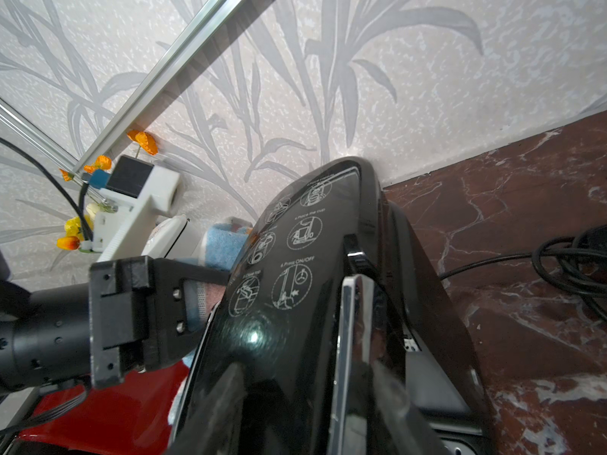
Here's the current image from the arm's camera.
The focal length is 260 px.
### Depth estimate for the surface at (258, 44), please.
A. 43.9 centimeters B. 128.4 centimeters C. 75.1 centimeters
A. 43.9 centimeters

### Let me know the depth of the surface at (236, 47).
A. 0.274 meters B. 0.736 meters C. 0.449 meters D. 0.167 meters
C. 0.449 meters

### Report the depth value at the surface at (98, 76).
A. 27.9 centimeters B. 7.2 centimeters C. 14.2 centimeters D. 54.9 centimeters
D. 54.9 centimeters

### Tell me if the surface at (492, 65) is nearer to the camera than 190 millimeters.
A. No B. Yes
A. No

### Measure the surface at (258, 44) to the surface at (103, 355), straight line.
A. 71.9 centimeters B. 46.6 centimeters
B. 46.6 centimeters

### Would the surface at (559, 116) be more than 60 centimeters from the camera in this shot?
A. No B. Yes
A. No

